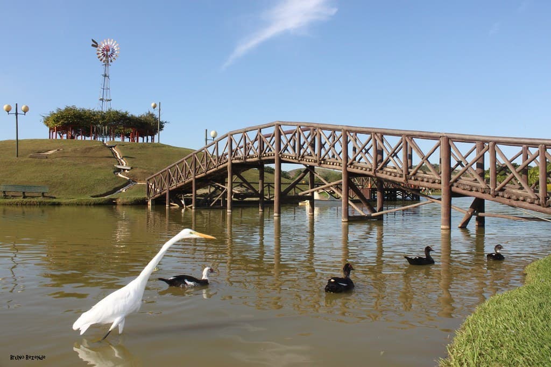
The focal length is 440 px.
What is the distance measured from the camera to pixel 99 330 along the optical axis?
21.6ft

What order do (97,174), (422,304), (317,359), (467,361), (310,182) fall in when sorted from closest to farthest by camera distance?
(467,361) → (317,359) → (422,304) → (310,182) → (97,174)

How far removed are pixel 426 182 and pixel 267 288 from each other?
13569 mm

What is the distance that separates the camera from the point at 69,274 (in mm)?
10461

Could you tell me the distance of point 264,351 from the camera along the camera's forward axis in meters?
5.80

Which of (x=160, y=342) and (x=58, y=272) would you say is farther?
(x=58, y=272)

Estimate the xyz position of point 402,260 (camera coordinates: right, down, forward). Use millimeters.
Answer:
(3673, 2221, 12734)

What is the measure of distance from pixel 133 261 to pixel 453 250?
10086mm

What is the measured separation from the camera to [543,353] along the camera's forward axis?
173 inches

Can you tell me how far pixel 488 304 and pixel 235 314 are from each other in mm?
4026

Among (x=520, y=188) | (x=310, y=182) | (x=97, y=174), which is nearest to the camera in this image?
(x=520, y=188)

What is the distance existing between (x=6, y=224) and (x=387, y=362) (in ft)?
74.6

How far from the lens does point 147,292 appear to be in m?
8.88

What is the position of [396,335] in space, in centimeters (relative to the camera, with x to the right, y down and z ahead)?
(176, 220, 638)

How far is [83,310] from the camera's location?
7.50m

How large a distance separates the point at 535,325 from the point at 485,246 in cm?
1108

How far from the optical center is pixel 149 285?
9.49m

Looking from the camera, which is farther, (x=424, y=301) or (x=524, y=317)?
(x=424, y=301)

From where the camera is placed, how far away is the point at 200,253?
14.0m

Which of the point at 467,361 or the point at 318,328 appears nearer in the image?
the point at 467,361

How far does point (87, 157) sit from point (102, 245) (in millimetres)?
59843

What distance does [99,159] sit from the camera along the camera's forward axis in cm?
6944

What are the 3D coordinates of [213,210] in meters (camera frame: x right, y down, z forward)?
(-5.59, 2.44, 40.03)
